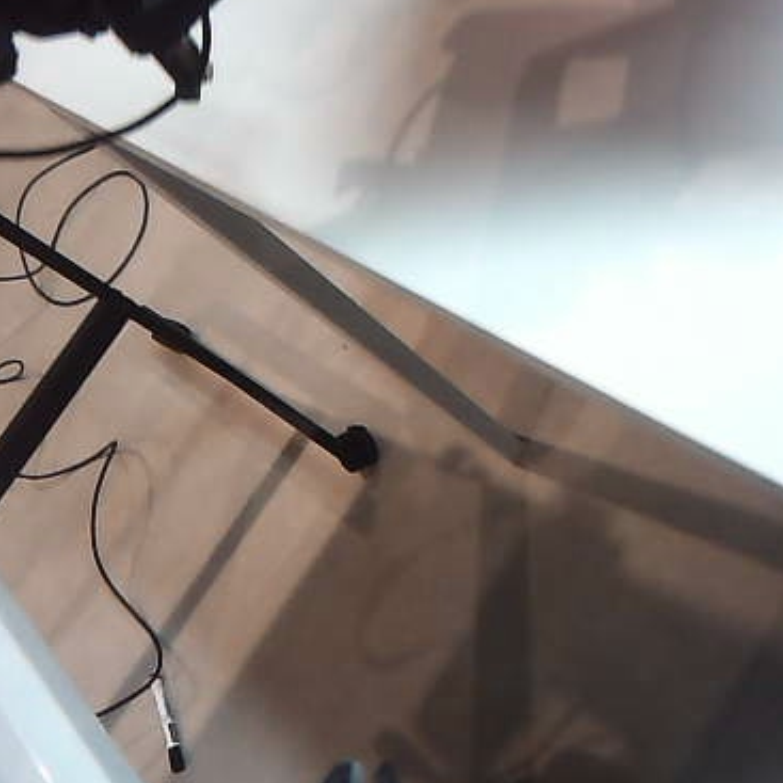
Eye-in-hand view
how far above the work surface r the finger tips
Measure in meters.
0.204 m

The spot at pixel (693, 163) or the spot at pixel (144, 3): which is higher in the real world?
The spot at pixel (144, 3)

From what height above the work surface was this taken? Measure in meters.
0.289 m

